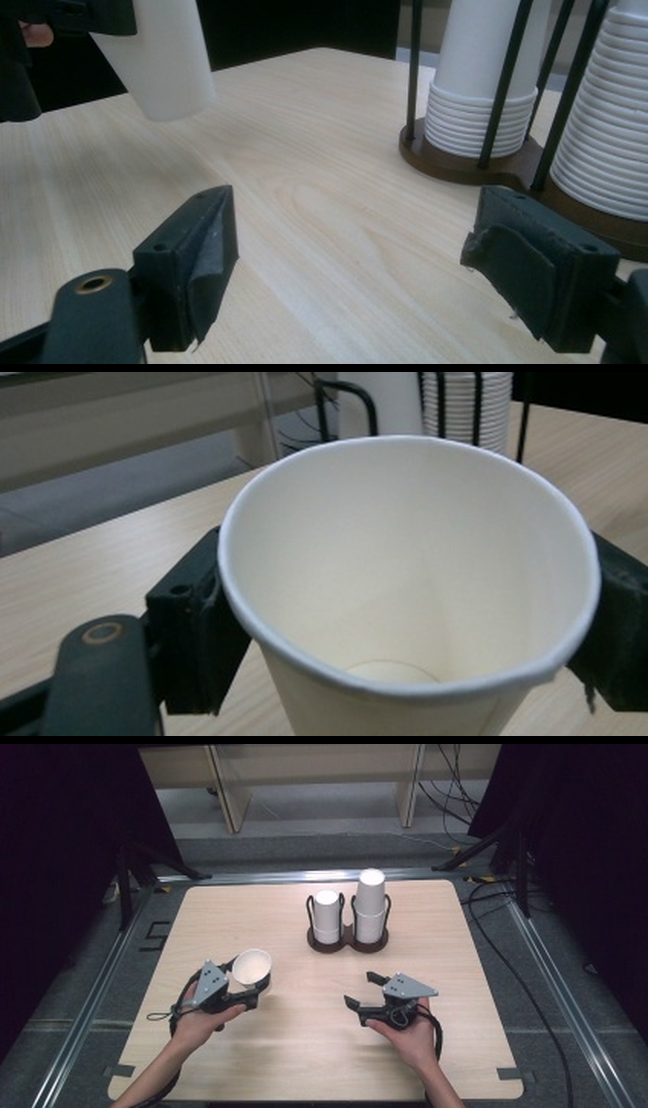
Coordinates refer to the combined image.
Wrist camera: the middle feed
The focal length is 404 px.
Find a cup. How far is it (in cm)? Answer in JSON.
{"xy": [407, 569], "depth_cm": 10.8}
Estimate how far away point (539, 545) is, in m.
0.08
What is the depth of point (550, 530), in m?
0.08
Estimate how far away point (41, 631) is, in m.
0.27
